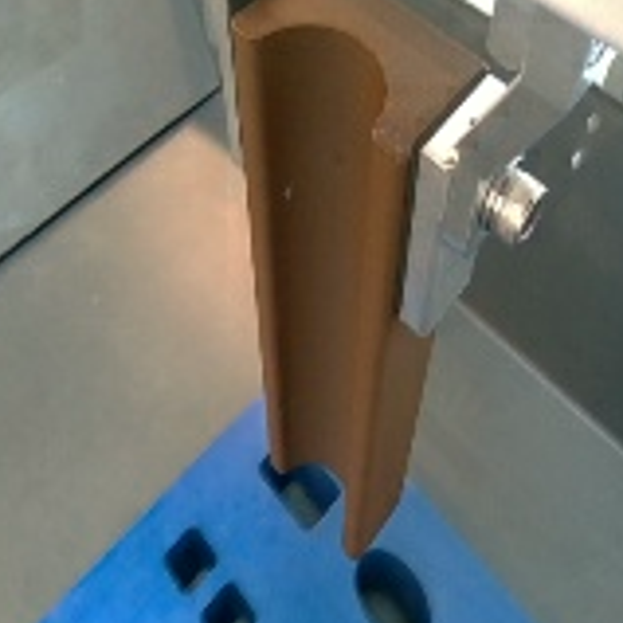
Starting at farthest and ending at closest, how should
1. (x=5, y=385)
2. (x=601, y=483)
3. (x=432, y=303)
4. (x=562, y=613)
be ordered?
(x=5, y=385) → (x=601, y=483) → (x=562, y=613) → (x=432, y=303)

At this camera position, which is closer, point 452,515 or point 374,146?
point 374,146

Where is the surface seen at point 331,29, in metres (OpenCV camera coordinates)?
(0.004, -0.044, 0.127)

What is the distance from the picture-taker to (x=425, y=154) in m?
0.109

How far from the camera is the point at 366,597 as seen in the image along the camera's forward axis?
1.194 ft

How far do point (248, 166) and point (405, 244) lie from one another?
45 mm

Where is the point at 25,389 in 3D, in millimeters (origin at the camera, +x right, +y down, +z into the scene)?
(-207, 43, 440)

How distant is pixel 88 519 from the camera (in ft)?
1.289

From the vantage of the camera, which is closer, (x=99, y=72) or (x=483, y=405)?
(x=483, y=405)

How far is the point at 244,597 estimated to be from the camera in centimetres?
32.1

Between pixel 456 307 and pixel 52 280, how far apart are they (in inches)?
12.56

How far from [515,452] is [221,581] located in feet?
0.697

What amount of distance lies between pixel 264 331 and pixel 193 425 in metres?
0.254

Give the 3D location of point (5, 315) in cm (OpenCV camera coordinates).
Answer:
(-23.6, 0.2, 47.0)

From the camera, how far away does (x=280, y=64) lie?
0.434 ft

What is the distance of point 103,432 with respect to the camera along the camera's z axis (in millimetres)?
423

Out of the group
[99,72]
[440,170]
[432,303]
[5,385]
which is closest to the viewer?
[440,170]

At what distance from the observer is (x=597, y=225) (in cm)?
36.6

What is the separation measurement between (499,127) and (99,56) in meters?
0.507

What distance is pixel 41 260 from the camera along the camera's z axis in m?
0.496

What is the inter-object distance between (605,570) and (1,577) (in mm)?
378

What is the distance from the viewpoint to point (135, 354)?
45.4 centimetres

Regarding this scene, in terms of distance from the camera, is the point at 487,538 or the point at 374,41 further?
the point at 487,538
